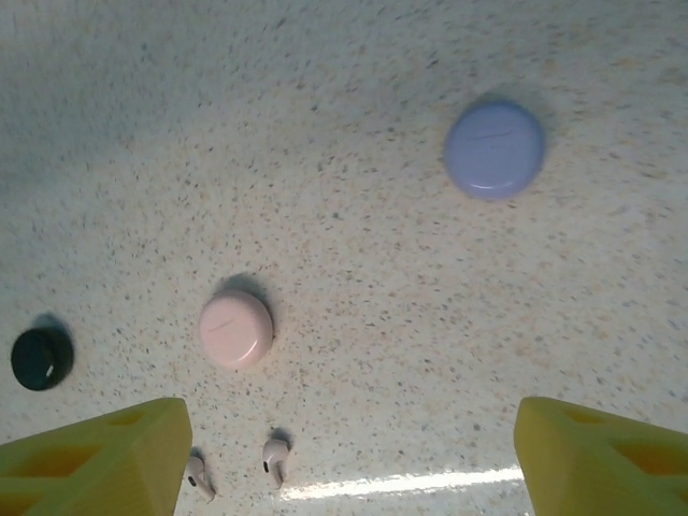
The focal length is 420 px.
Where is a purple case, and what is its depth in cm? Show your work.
Pixel: (492, 149)
Endpoints: (458, 187), (531, 113)
Span in the image = √((531 − 458)² + (187 − 113)²) = 104 px
Actual span ≈ 4.9 cm
Distance from the camera = focal length × actual span / span in the image = 420 × 4.9 / 104 = 19.8 cm
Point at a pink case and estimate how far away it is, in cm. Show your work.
Pixel: (234, 329)
Endpoints: (208, 302), (262, 356)
Span in the image = √((262 − 208)² + (356 − 302)²) = 76 px
Actual span ≈ 4.8 cm
Distance from the camera = focal length × actual span / span in the image = 420 × 4.8 / 76 = 26.5 cm
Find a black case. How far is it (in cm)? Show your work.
Pixel: (43, 359)
Endpoints: (11, 367), (72, 347)
Span in the image = √((72 − 11)² + (367 − 347)²) = 64 px
Actual span ≈ 4.6 cm
Distance from the camera = focal length × actual span / span in the image = 420 × 4.6 / 64 = 30.2 cm
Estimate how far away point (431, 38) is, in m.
0.235
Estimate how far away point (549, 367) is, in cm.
21.8
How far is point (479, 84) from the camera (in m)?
0.227
